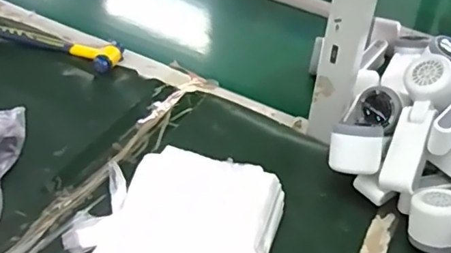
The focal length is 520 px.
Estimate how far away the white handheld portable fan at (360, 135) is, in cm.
61.1
